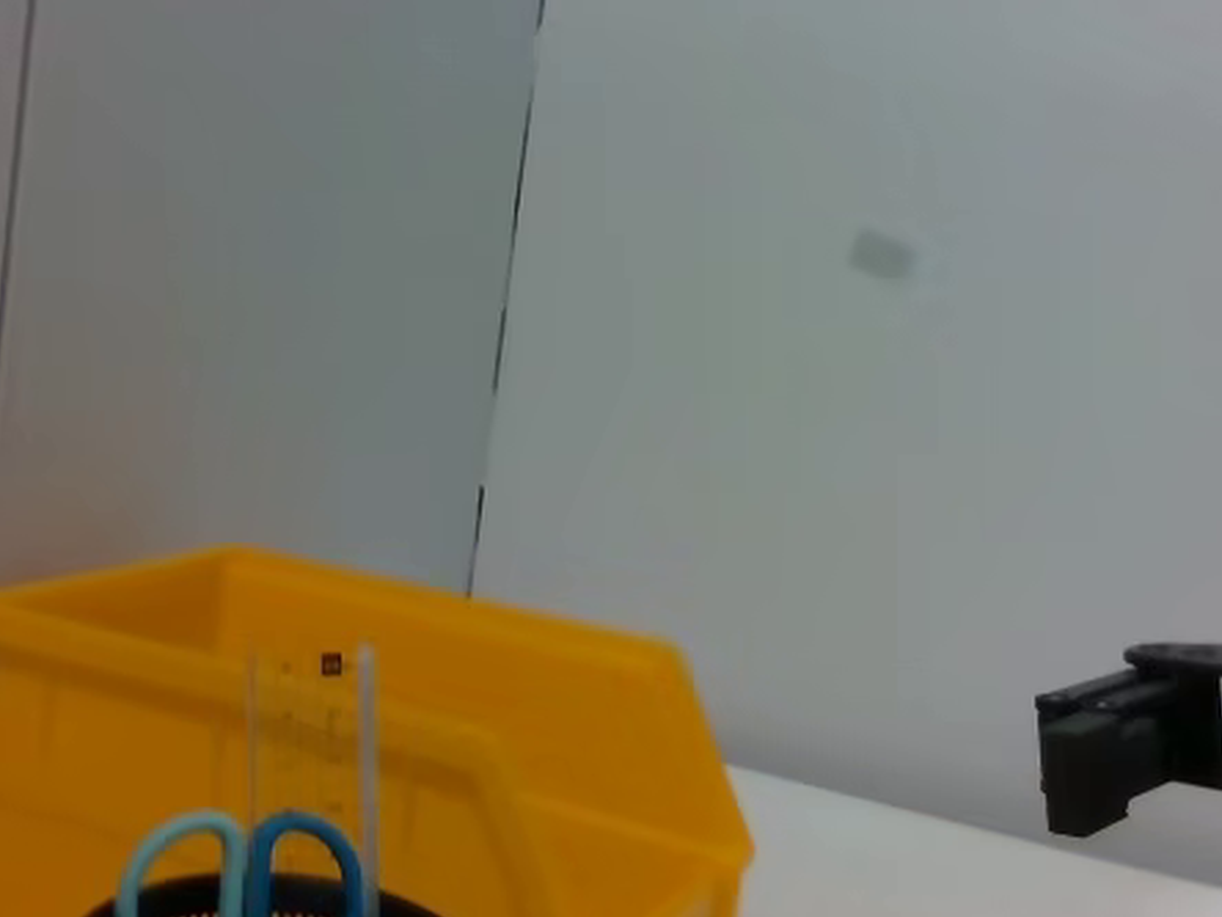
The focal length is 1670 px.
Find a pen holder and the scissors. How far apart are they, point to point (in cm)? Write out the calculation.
Pen holder: at (177, 912), depth ≈ 35.9 cm
Scissors: at (246, 885), depth ≈ 35.0 cm
Offset across the image ≈ 1.8 cm
Depth offset = 35.9 − 35.0 = 0.9 cm
Straight-line distance = √(offset across the image² + depth offset²) = √(1.8² + 0.9²) = 2.0 cm
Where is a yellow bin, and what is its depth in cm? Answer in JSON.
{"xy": [562, 819], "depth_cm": 56.5}
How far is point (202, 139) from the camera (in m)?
0.62
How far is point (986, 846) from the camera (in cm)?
76.2
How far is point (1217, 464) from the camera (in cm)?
78.5
